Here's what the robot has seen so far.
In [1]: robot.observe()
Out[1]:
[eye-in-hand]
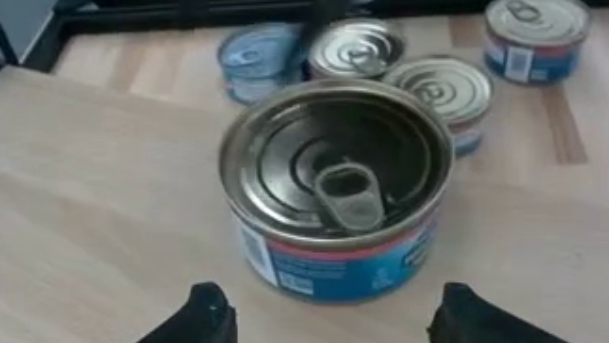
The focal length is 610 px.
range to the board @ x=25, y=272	254mm
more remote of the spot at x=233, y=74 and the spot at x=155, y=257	The spot at x=233, y=74
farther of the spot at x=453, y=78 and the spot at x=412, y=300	The spot at x=453, y=78
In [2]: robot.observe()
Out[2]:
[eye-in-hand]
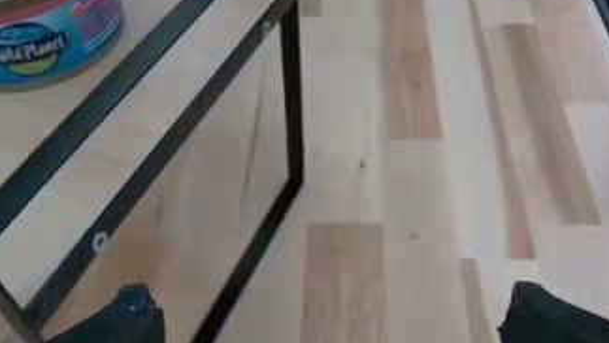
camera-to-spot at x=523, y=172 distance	407mm
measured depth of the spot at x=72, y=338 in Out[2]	80mm
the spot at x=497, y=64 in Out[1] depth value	564mm
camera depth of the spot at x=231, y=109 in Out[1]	561mm
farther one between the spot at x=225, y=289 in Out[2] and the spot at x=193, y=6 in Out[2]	The spot at x=225, y=289 in Out[2]
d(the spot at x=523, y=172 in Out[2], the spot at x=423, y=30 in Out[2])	170mm
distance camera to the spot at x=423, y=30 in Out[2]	522mm
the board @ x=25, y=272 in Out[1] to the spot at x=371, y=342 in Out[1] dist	150mm
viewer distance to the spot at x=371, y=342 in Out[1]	218mm
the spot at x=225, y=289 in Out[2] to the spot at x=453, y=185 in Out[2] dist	162mm
